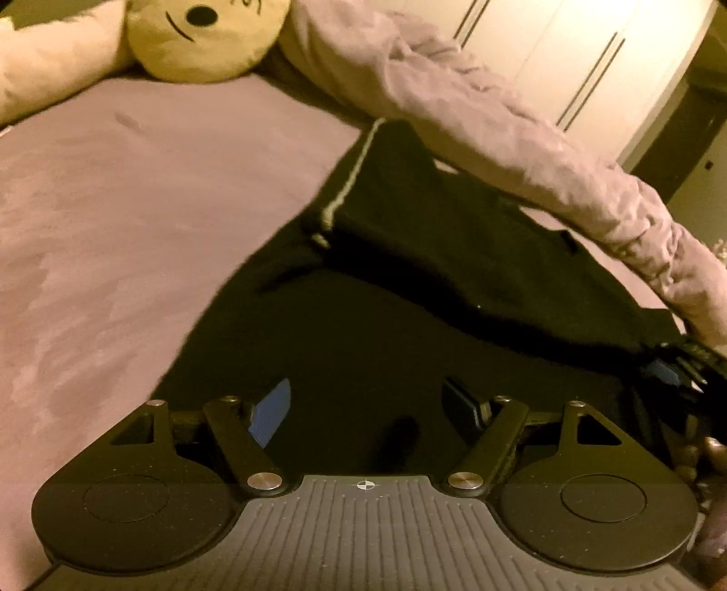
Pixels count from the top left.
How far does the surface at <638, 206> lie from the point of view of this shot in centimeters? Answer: It's 51.1 centimeters away.
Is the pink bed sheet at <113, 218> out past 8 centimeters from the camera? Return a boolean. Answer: true
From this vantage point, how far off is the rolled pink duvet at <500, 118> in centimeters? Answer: 45.3 centimeters from the camera.
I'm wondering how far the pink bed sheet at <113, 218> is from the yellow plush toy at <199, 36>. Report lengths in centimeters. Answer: About 35.1 centimeters.
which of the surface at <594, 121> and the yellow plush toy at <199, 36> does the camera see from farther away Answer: My answer is the surface at <594, 121>.
